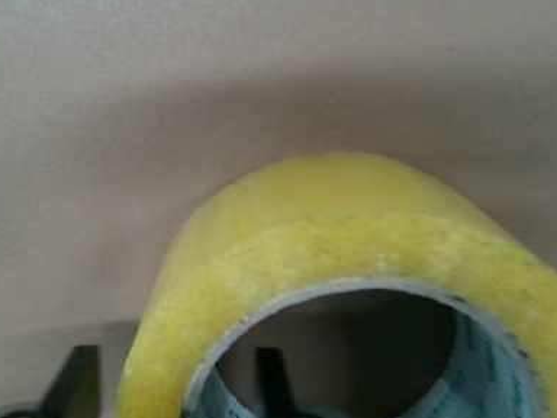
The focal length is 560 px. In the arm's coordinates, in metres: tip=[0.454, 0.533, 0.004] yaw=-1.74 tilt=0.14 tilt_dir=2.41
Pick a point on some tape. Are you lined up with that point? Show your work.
Tape: pixel (366, 325)
Going straight down, the gripper lands at: (179, 379)
Error right in the image ≈ 0.056 m
Error up in the image ≈ 0.013 m
Image right, in the arm's axes = (cos(yaw), sin(yaw)) = (cos(-1.74), sin(-1.74)) = (-0.168, -0.986)
Image up, in the arm's axes = (-sin(yaw), cos(yaw)) = (0.986, -0.168)
Move = error right × image right + error up × image up = 0.056 × (-0.168, -0.986) + 0.013 × (0.986, -0.168) = (0.003, -0.057) m
New position = tip + move = (0.454, 0.533) + (0.003, -0.057) = (0.457, 0.476) m
Length of the move = √(0.003² + (-0.057)²) = 0.057 m
Lined up (within 0.02 m)? 0.057 ≥ 0.02, so no
